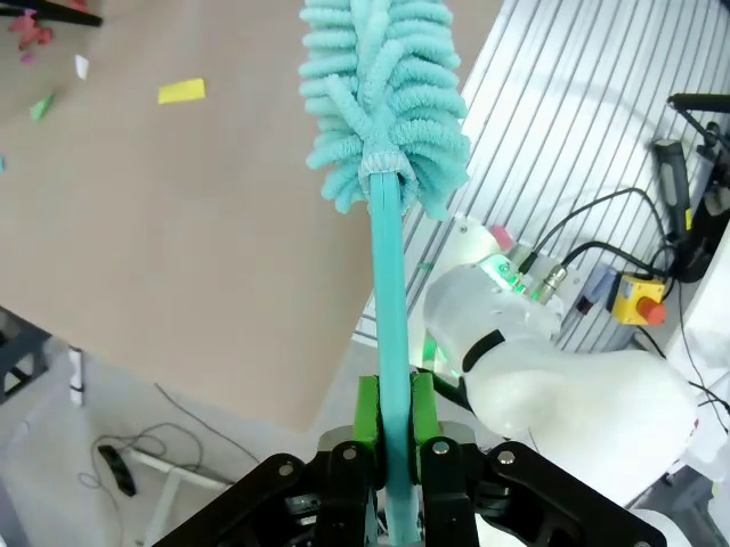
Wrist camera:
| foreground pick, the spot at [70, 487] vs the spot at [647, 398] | The spot at [647, 398]. |
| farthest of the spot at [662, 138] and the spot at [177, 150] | The spot at [662, 138]. |
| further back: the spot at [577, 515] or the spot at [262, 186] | The spot at [262, 186]. |
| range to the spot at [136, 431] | 62.0 inches. |
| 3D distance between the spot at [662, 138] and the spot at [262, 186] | 24.1 inches. |
